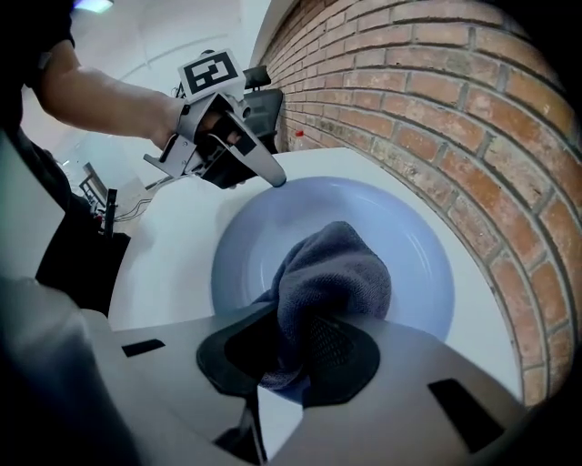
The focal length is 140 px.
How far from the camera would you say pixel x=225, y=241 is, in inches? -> 5.4
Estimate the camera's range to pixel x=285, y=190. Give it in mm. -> 190
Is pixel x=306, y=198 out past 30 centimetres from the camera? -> no
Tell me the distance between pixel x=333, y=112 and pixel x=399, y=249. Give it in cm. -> 53.4
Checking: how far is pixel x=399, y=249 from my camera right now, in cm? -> 14.6
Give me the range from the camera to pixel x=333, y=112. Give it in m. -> 0.396
